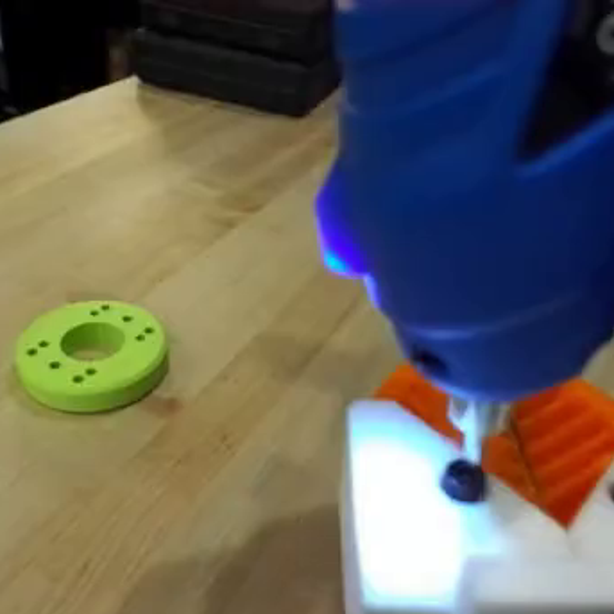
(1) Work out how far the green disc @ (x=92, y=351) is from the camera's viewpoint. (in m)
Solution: 0.415 m
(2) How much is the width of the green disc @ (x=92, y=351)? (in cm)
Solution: 8.7 cm
